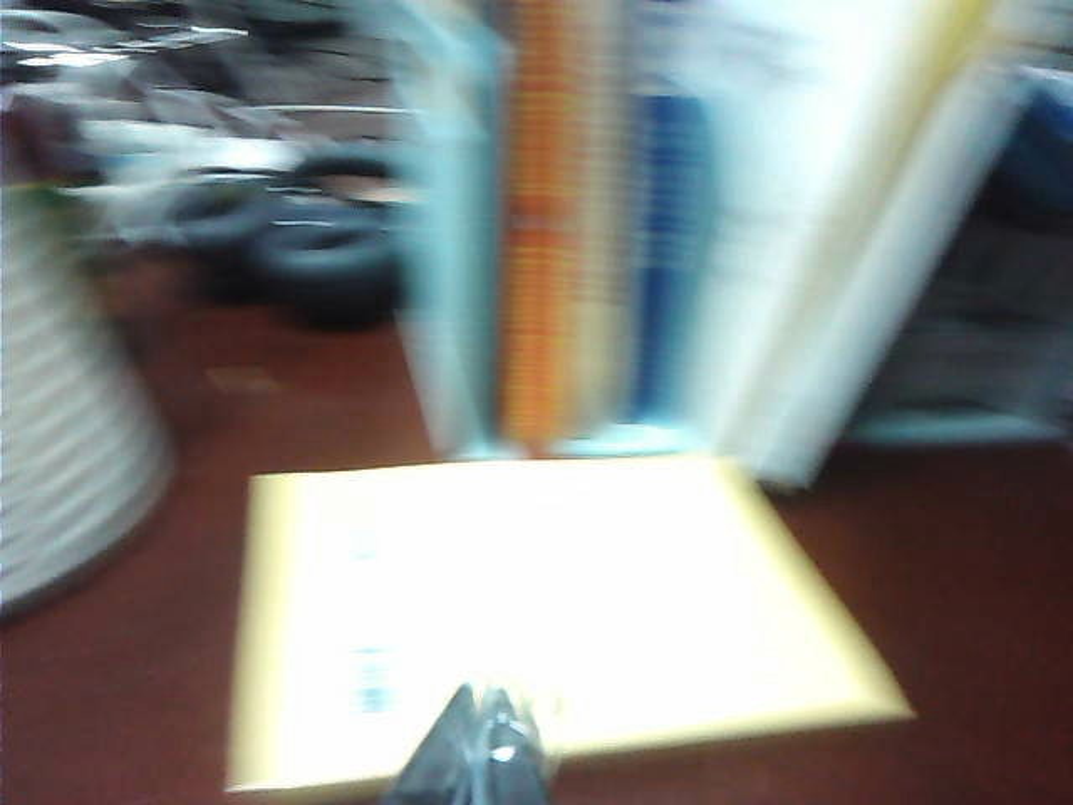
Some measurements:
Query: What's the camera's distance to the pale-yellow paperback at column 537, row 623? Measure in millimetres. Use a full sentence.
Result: The estimated depth of the pale-yellow paperback at column 537, row 623 from the camera is 255 millimetres.
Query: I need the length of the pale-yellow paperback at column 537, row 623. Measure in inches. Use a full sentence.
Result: At full length, the pale-yellow paperback at column 537, row 623 measures close to 8.2 inches.
